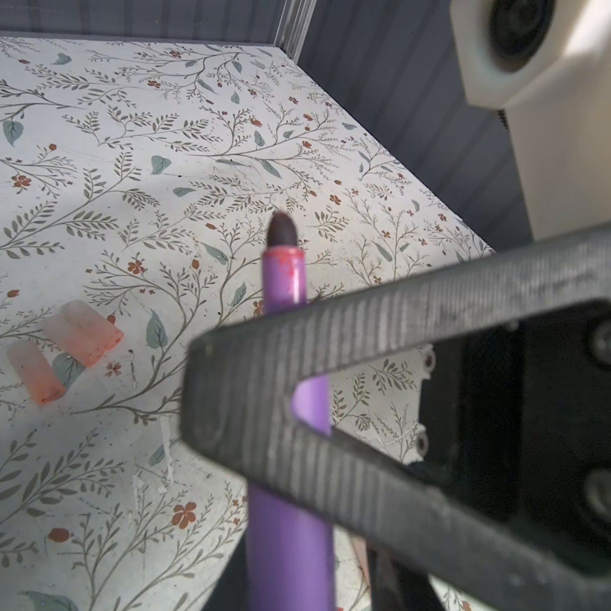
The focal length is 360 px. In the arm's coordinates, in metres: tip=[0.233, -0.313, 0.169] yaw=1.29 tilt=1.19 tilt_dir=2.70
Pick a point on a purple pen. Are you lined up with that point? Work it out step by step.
Purple pen: at (272, 554)
Where the gripper would land if it went straight down: (214, 582)
Offset right in the picture ≈ -0.024 m (measured parallel to the ground, though from here the point appears right of the landing spot)
Offset up in the picture ≈ -0.013 m (measured parallel to the ground, though from here the point appears above the landing spot)
Picture right, in the arm's axes = (cos(yaw), sin(yaw)) = (cos(1.29), sin(1.29)) = (0.277, 0.961)
Picture up, in the arm's axes = (-sin(yaw), cos(yaw)) = (-0.961, 0.277)
Move = offset right × picture right + offset up × picture up = -0.024 × (0.277, 0.961) + (-0.013) × (-0.961, 0.277) = (0.006, -0.027) m
New position = tip + move = (0.233, -0.313) + (0.006, -0.027) = (0.239, -0.340) m
Distance to move = √(0.006² + (-0.027)²) = 0.028 m
Lined up (within 0.02 m)? 0.028 ≥ 0.02, so no
